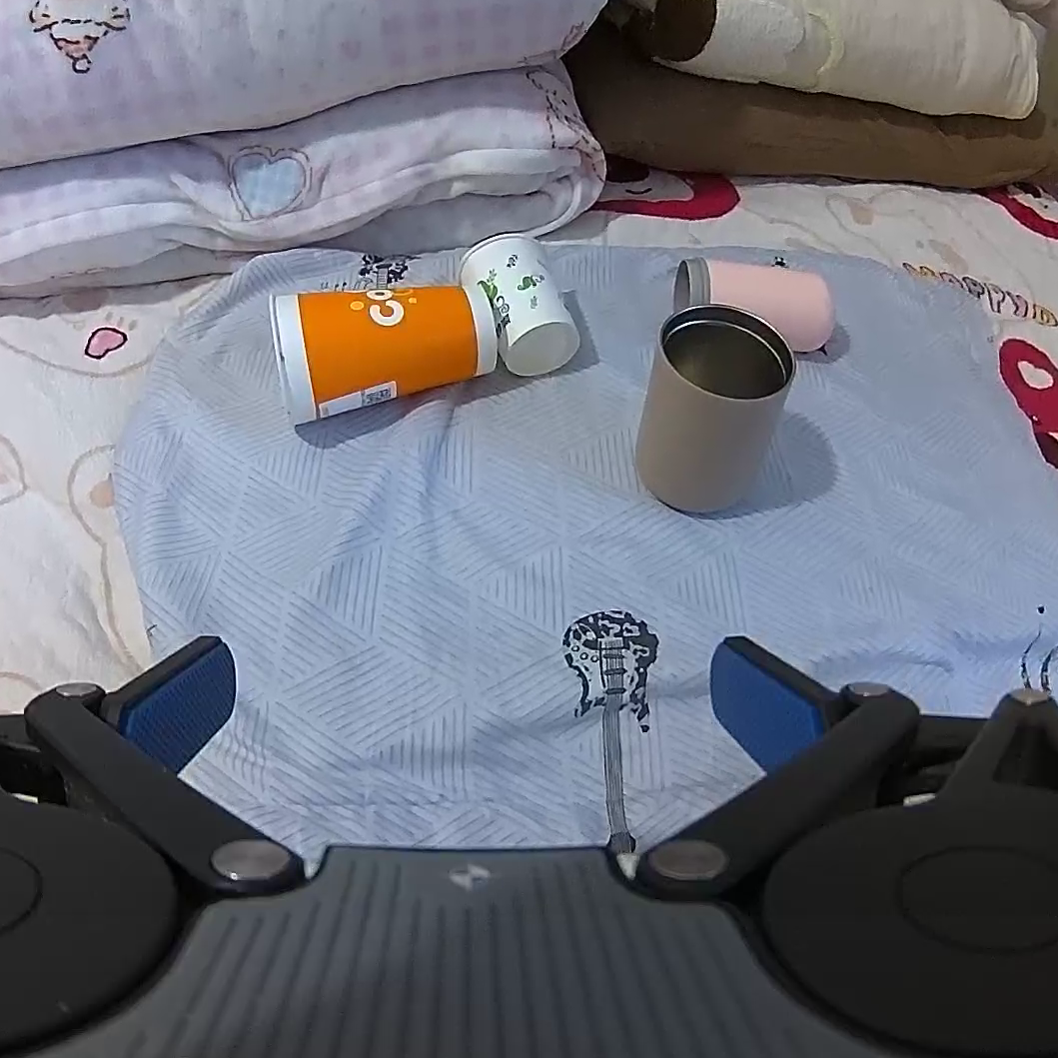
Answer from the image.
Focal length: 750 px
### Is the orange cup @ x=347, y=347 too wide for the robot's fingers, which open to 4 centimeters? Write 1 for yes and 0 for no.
1

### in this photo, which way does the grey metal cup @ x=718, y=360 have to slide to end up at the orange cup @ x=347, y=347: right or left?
Left.

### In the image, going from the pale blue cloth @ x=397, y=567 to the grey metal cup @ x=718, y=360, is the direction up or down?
Up.

